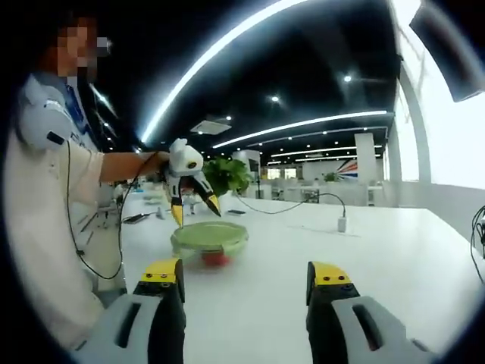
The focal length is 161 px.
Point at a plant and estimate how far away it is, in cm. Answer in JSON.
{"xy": [227, 176], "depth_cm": 79.7}
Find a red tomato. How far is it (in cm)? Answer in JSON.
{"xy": [216, 258], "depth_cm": 31.2}
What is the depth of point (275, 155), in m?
5.781
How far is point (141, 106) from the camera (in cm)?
278.4
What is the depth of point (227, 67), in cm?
215.2
